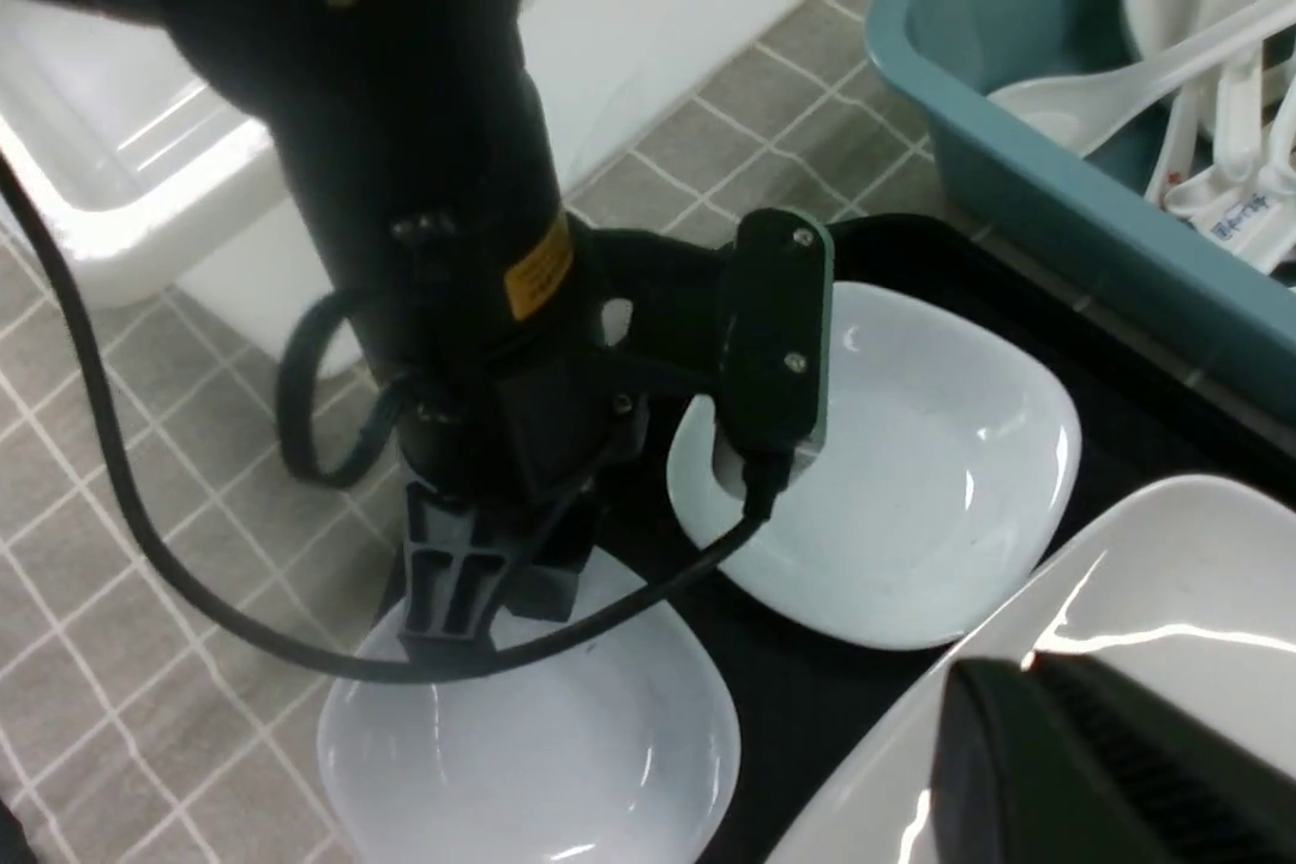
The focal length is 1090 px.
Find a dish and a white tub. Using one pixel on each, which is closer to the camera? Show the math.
Dish: pixel (900, 544), depth ~ 37.4 cm
White tub: pixel (143, 160), depth ~ 51.7 cm
Comparison: 37.4 < 51.7
Closer to the camera: dish
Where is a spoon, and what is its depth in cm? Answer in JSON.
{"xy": [1075, 106], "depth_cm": 42.5}
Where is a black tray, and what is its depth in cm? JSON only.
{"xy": [815, 688], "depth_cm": 36.7}
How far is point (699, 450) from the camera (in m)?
0.40
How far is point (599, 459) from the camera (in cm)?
31.7
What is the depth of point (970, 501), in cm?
37.4
